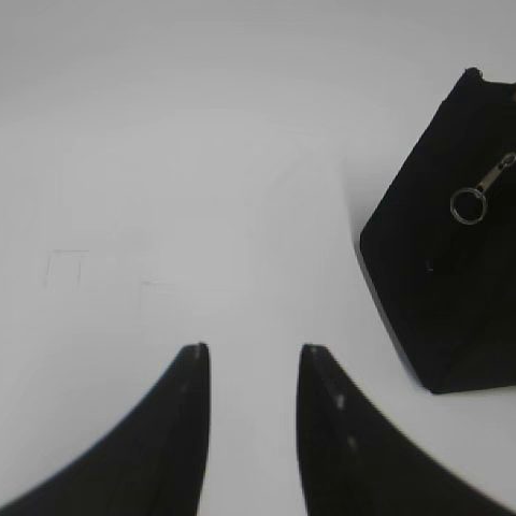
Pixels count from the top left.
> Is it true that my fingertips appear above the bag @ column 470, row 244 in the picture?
no
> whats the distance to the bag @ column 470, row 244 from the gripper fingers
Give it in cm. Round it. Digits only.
20
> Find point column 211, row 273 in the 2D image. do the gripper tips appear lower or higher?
lower
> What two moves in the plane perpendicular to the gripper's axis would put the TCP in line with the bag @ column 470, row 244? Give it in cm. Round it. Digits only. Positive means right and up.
(11, -3)
